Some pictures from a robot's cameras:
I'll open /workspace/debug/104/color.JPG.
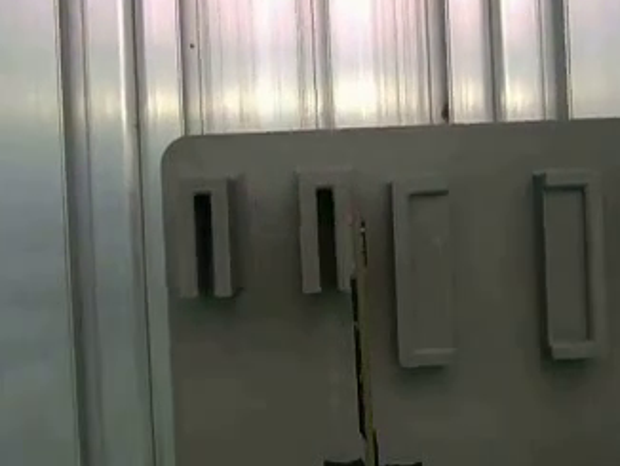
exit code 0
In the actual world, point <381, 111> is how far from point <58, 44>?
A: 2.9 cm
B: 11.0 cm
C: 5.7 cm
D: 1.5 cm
B: 11.0 cm
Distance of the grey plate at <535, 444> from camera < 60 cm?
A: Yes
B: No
A: Yes
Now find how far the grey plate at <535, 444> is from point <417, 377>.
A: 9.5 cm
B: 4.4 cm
B: 4.4 cm
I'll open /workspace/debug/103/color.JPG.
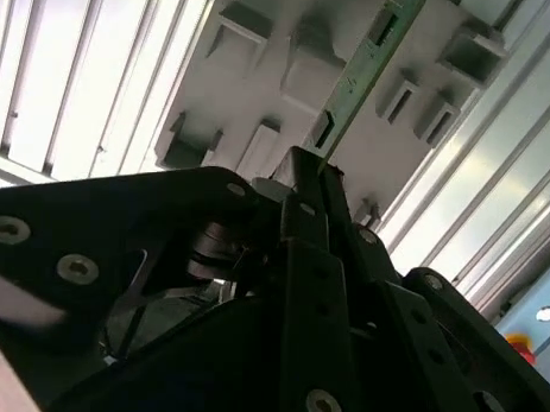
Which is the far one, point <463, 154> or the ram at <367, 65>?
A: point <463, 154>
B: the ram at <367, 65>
A: point <463, 154>
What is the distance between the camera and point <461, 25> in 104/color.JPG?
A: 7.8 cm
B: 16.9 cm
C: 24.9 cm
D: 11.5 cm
C: 24.9 cm
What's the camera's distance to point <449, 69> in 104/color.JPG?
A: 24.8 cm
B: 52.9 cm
A: 24.8 cm
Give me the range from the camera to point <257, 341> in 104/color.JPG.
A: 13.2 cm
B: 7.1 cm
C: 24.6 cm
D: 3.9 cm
C: 24.6 cm
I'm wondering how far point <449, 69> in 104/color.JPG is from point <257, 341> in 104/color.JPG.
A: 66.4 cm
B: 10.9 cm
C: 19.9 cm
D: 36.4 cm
B: 10.9 cm
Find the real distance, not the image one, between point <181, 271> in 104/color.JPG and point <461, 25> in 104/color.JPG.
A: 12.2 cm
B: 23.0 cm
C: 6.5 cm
A: 12.2 cm
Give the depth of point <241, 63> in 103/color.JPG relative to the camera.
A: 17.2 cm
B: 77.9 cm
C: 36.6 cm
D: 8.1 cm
C: 36.6 cm
